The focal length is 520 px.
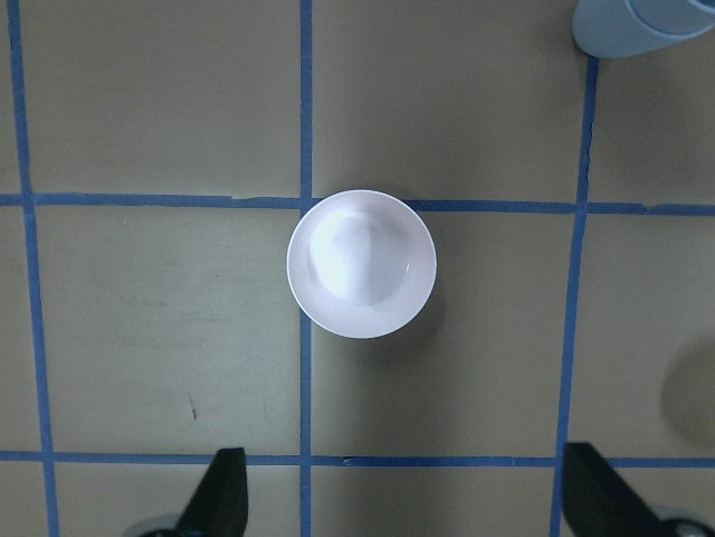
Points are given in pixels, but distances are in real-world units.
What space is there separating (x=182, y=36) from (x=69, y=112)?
118 millimetres

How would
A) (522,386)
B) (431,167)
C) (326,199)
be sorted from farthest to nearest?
(522,386) → (431,167) → (326,199)

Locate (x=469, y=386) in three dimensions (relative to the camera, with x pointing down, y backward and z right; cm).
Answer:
(11.1, -48.5, 10.1)

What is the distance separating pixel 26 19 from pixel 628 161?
0.533 m

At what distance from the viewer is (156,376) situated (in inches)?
18.92

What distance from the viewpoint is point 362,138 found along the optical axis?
1.482 ft

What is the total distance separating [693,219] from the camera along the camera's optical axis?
46.4cm

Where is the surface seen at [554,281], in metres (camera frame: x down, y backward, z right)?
(0.013, -0.471, 0.175)

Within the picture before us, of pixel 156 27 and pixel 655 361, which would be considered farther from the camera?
pixel 655 361

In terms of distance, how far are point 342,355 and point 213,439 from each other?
0.147 m

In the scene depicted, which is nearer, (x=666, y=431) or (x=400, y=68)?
(x=400, y=68)

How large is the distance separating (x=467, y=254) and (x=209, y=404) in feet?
0.910

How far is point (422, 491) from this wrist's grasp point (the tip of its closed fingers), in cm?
37.7

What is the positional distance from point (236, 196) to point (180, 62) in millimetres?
122

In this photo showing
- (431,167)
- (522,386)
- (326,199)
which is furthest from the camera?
(522,386)

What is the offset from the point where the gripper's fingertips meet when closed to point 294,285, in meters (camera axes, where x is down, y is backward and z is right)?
(-0.043, -0.274, -0.069)

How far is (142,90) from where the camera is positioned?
0.444 meters

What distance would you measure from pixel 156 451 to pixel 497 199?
0.395 metres

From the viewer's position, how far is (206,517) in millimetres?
111

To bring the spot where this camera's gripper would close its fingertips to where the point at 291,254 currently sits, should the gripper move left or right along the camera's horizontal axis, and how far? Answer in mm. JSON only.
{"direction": "left", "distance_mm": 71}

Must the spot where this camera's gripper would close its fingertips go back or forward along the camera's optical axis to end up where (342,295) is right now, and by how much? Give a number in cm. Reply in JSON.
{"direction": "forward", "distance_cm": 30.8}

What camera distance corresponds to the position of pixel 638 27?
358mm

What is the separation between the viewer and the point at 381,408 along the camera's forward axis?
0.487 m

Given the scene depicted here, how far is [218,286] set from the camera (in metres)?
0.469

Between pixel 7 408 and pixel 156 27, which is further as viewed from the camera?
pixel 7 408

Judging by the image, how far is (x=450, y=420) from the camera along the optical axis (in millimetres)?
489

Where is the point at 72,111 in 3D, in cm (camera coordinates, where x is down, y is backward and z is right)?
(-13.5, -44.6, -25.1)
